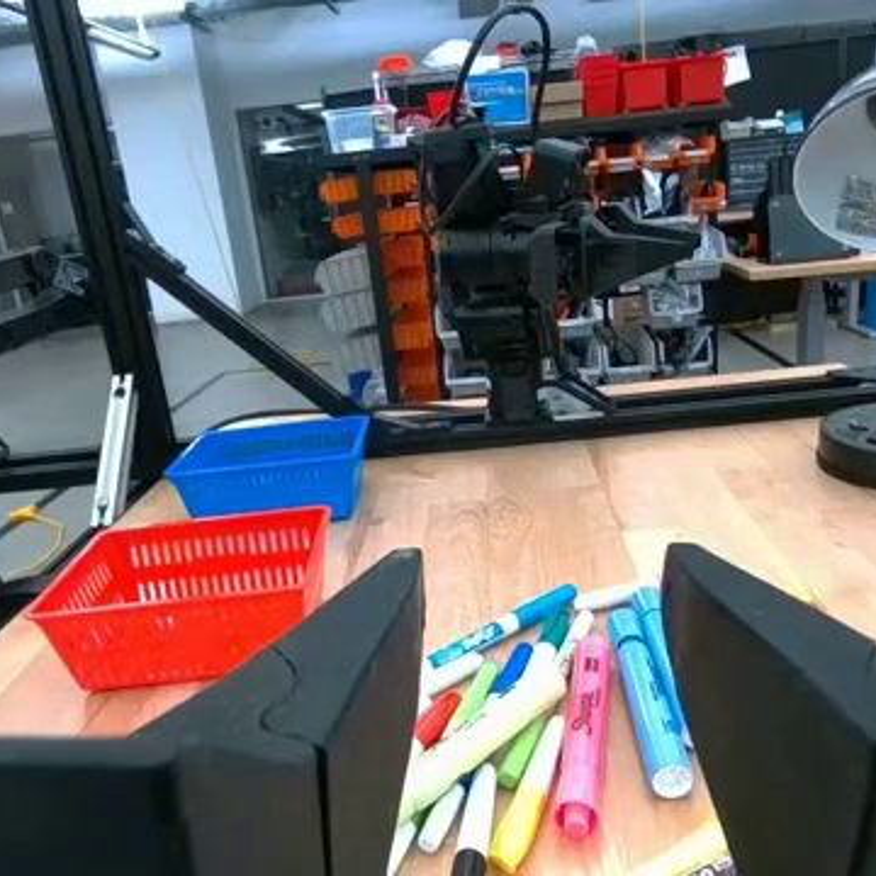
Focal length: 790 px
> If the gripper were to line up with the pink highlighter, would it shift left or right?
Right.
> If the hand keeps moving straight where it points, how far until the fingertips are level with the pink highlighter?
About 144 millimetres.
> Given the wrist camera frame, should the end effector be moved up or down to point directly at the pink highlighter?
Down.
